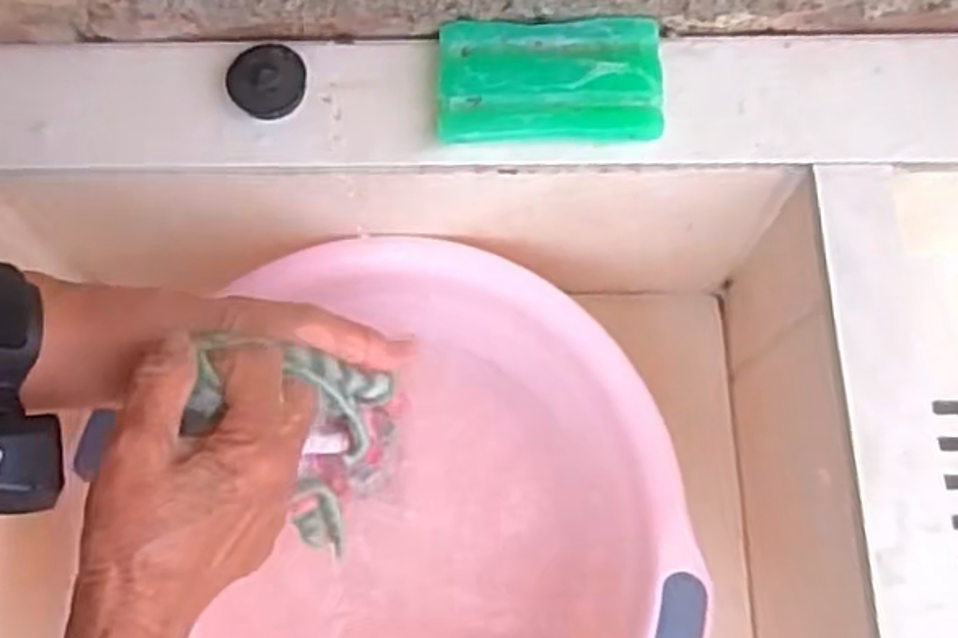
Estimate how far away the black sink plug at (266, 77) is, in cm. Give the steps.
Edges: (224, 81), (306, 81)
Real span ≈ 4.0 cm
Apparent span = 306 - 224 = 82 px
Focal length ≈ 980 px
Distance = focal length * real span / apparent span = 980 * 4.0 / 82 = 47.8 cm
